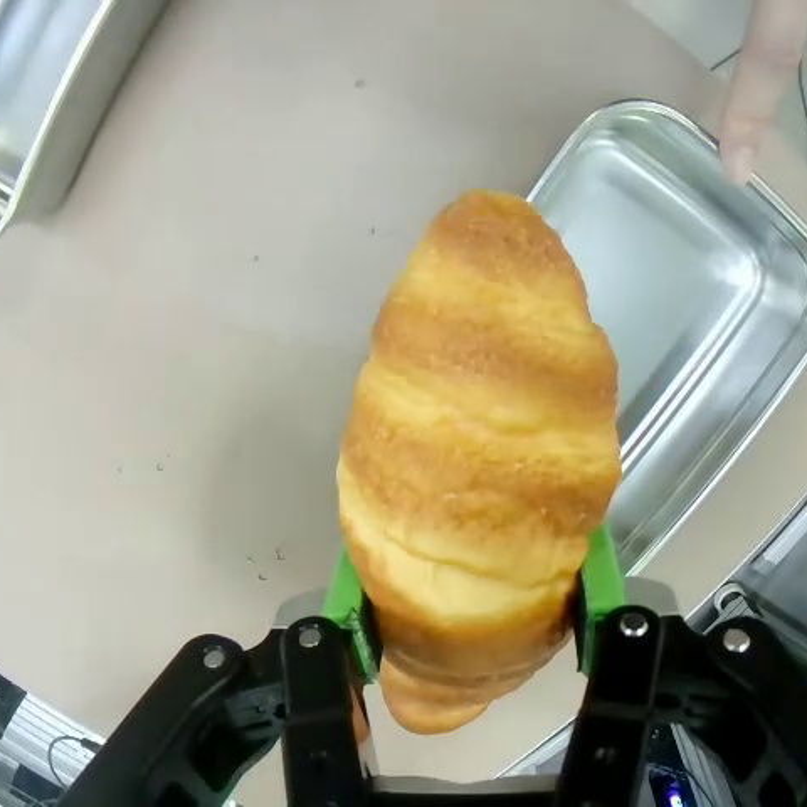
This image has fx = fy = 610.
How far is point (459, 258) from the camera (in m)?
0.10
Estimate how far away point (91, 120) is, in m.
0.20
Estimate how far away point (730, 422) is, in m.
0.24
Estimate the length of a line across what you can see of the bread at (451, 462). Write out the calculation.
Actual size ≈ 5.5 cm
Edges: (338, 462), (621, 462)
Apparent size = 621 − 338 = 283 px
